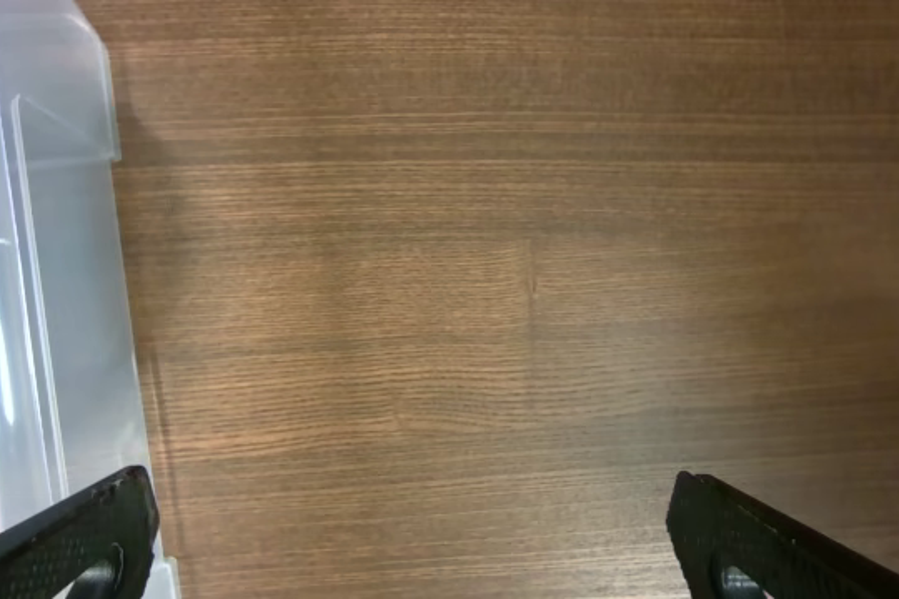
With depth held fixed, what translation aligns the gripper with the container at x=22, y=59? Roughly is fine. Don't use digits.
thirteen centimetres to the left, then seven centimetres up

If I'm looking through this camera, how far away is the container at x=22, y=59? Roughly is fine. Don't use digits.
seventeen centimetres

